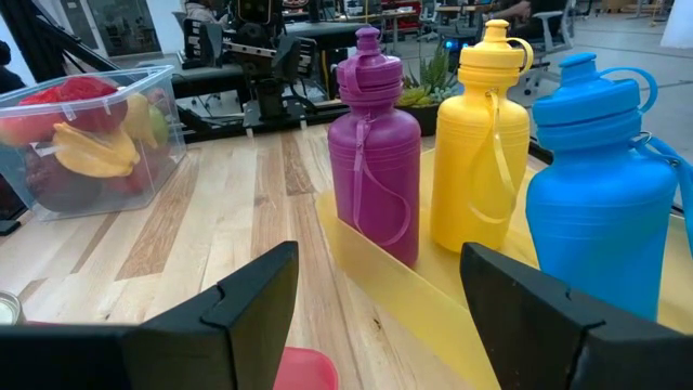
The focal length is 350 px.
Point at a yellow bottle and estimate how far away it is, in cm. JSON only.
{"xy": [482, 131], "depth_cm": 26.9}
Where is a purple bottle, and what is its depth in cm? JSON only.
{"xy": [374, 135], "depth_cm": 24.9}
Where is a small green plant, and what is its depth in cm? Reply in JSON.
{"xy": [429, 90], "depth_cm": 59.1}
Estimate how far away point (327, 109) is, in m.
0.769
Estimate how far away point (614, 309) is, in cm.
6.6
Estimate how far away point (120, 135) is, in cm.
42.8
